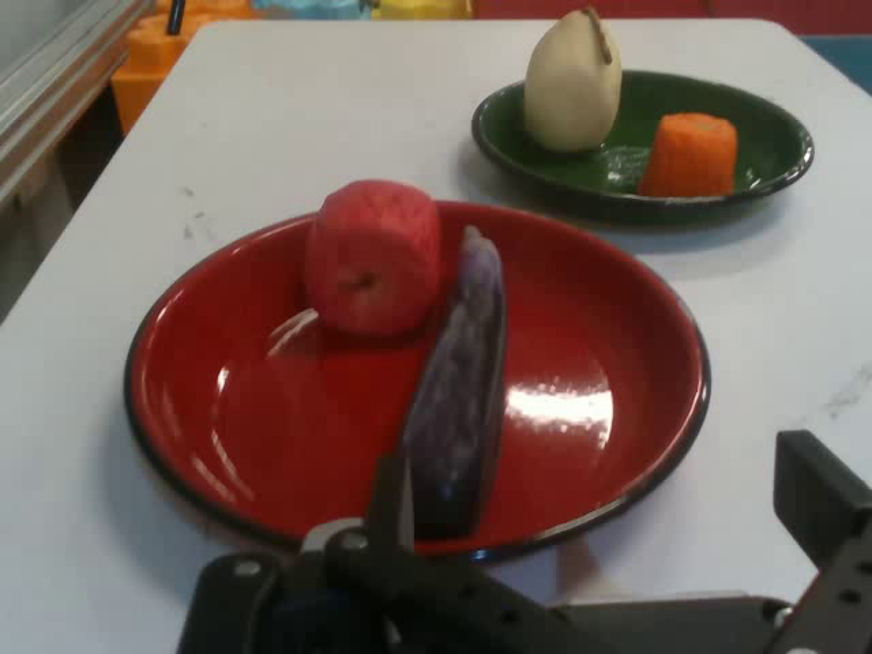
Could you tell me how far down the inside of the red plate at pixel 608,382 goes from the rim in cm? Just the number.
3.2
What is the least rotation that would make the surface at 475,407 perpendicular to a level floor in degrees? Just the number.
85
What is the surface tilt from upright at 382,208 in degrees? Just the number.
80
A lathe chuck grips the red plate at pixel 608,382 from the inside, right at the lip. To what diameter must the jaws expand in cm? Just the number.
22.7
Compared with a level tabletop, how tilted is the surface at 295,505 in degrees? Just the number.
6
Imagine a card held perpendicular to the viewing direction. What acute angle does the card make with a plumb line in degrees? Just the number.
36
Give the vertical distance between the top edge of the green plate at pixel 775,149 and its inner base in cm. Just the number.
3.2
